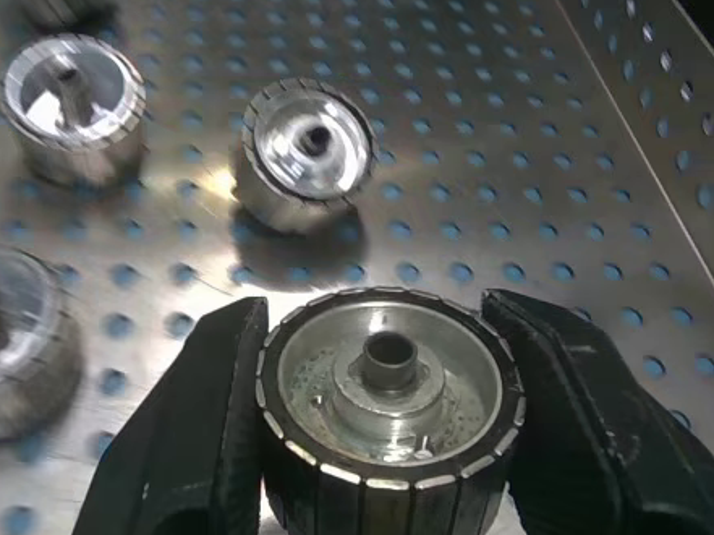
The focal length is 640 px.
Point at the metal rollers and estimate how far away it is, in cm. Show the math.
Position in the image: (387, 425)
Edge pixels: (263, 433), (518, 433)
Apparent span = 518 − 263 = 255 px
Real span ≈ 3.2 cm
Distance = focal length × real span ÷ apparent span = 640 × 3.2 ÷ 255 = 8.0 cm
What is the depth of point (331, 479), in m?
0.076
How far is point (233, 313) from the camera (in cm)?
9.5
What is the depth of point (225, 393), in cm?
7.4
